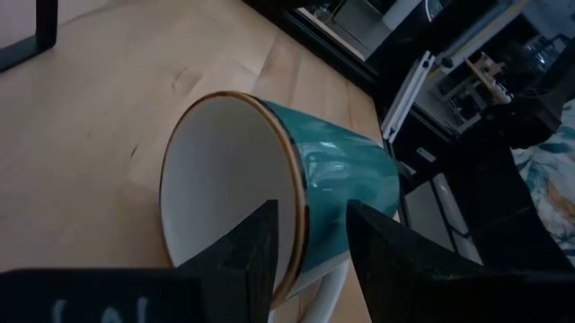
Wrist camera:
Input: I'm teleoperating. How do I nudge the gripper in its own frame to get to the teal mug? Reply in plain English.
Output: That's 25 millimetres left, 19 millimetres up and 18 millimetres forward.
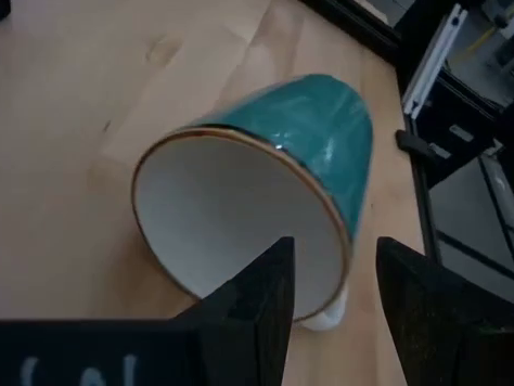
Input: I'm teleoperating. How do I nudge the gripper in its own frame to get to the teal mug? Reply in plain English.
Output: That's 30 millimetres left, 18 millimetres up and 23 millimetres forward.
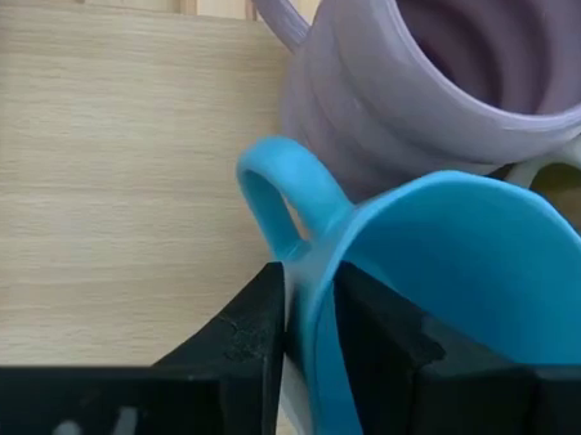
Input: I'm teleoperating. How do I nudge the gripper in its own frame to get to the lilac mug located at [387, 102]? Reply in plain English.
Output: That's 20 millimetres right, 42 millimetres up and 18 millimetres forward.
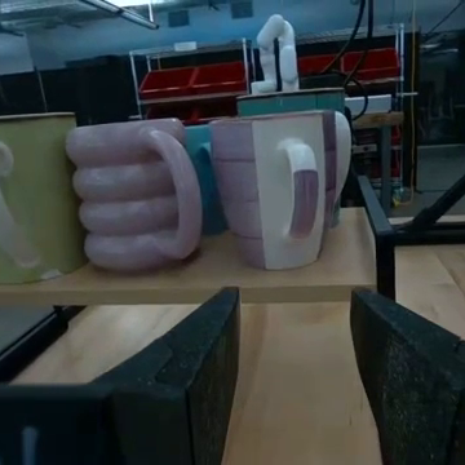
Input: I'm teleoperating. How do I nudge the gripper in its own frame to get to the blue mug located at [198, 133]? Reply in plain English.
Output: That's 68 millimetres left, 17 millimetres up and 269 millimetres forward.
